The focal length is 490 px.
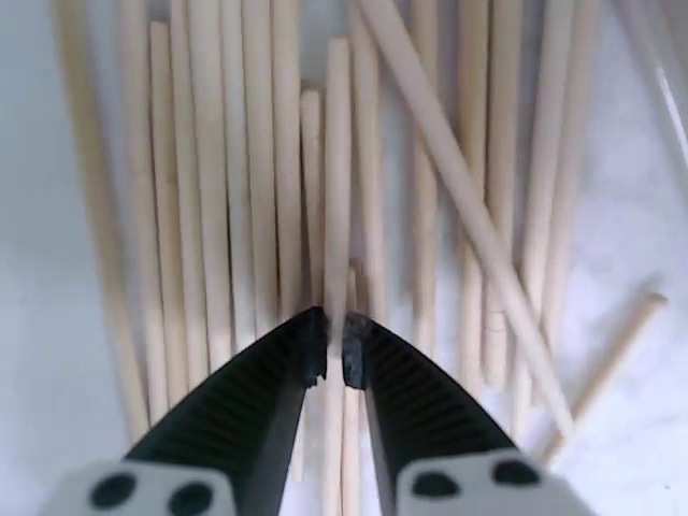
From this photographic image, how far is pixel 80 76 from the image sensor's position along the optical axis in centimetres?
12.4

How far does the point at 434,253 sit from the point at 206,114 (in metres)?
0.072

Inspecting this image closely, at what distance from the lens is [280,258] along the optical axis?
14.0 cm

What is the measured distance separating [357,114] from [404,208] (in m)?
0.031

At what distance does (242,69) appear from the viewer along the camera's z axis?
0.120m

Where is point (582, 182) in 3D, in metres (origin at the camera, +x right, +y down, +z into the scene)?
(0.067, -0.019, 0.134)

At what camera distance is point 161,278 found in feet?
0.468

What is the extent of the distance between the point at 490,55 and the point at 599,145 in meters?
0.039

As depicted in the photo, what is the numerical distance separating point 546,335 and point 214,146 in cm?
11.2

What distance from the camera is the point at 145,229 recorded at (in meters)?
0.137

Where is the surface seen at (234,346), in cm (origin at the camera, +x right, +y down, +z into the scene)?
(-3.2, 3.0, 15.2)

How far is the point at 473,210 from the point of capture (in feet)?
0.427

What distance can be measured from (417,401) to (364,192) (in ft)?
0.189

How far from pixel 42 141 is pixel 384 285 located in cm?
10.2

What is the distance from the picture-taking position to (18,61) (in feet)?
0.406

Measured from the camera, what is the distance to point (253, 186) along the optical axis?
0.426ft

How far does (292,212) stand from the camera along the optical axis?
0.133 m

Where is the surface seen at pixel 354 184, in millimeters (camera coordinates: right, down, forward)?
(4, -18, 133)
